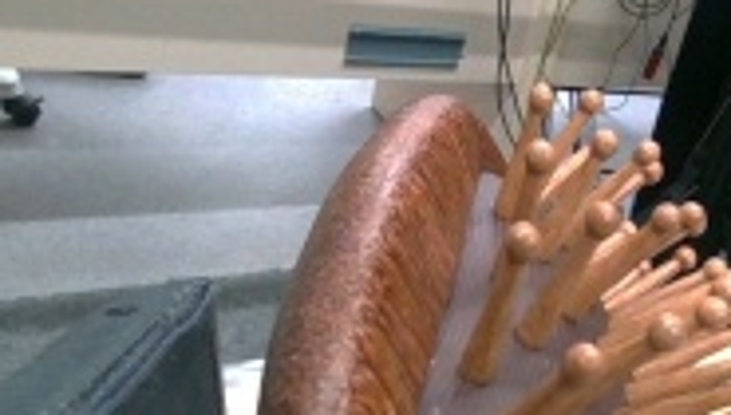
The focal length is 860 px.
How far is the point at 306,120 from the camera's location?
1.985m

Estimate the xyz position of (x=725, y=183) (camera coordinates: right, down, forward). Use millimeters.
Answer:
(589, -41, 1340)

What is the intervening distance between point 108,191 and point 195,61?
0.378 m

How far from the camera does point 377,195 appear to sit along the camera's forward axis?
73 mm

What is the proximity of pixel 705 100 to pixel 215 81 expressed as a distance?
3.813 ft

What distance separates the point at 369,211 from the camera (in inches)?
2.79

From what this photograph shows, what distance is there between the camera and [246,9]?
132.0cm

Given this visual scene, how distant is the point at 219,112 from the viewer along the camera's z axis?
193.6 cm

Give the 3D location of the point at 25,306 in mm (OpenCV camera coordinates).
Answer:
(-476, 144, 1310)

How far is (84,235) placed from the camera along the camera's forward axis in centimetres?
148.3

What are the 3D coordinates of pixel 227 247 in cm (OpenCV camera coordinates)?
(-22.7, 7.0, 151.7)

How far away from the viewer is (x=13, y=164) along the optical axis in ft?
5.342

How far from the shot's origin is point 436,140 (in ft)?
0.274

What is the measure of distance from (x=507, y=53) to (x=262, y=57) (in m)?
0.422

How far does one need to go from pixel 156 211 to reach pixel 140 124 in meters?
0.325

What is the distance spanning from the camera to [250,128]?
1903mm
